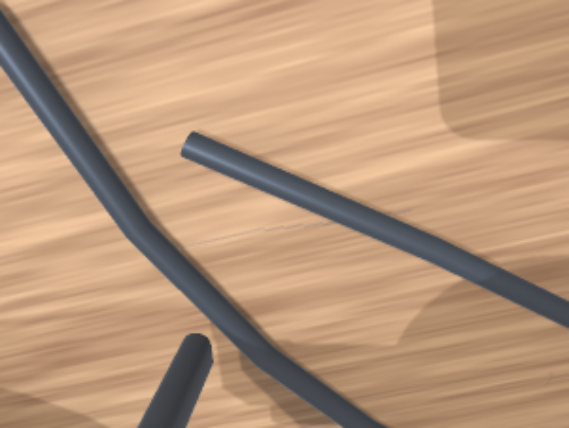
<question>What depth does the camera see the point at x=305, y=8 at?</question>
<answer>3.5 inches.</answer>
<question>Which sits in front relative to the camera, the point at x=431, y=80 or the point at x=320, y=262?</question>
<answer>The point at x=431, y=80.</answer>
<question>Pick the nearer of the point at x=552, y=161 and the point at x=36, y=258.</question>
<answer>The point at x=552, y=161.</answer>
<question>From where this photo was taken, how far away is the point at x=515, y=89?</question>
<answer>3.5 inches.</answer>
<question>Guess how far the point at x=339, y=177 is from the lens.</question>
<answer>4.1 inches.</answer>
